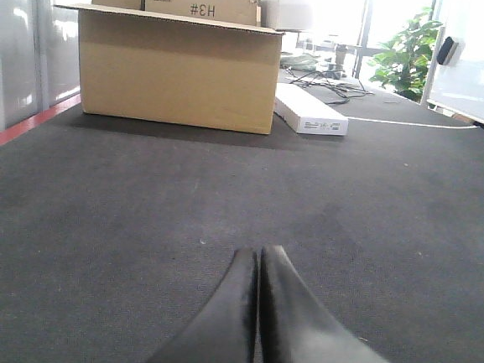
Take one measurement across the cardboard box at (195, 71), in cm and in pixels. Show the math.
Real span ≈ 44.3 cm
Edges: (79, 57), (276, 81)
Span in pixels = sqrt((276 - 79)^2 + (81 - 57)^2) = 198 px
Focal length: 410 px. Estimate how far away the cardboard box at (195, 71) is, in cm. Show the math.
Depth = focal length * real span / span in pixels = 410 * 44.3 / 198 = 91.7 cm
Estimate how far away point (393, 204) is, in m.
0.688
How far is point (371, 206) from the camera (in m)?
0.664
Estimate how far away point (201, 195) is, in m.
0.627
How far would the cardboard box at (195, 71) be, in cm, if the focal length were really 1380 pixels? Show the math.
Depth = focal length * real span / span in pixels = 1380 * 44.3 / 198 = 308.8 cm
